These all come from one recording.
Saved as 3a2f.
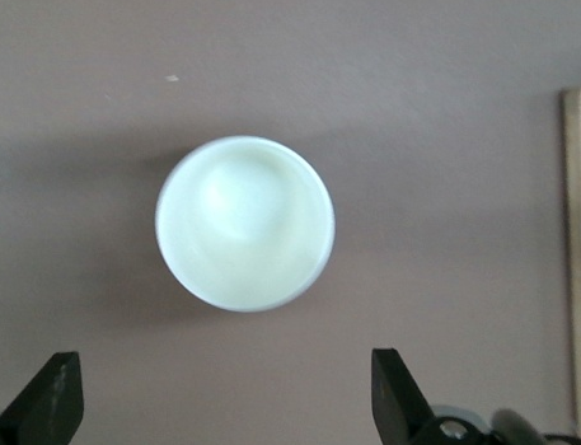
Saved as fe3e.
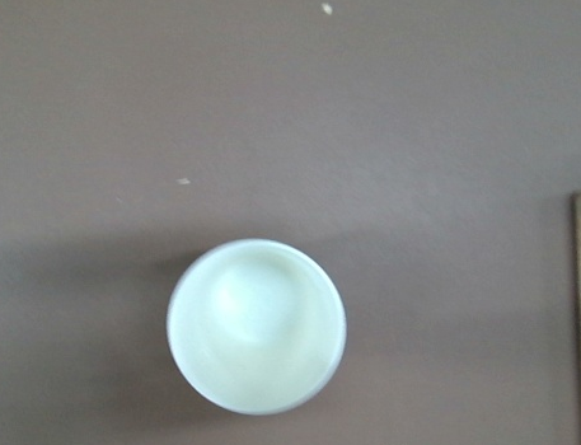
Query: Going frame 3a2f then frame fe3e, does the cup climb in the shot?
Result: No.
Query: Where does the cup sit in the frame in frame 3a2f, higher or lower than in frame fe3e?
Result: Higher.
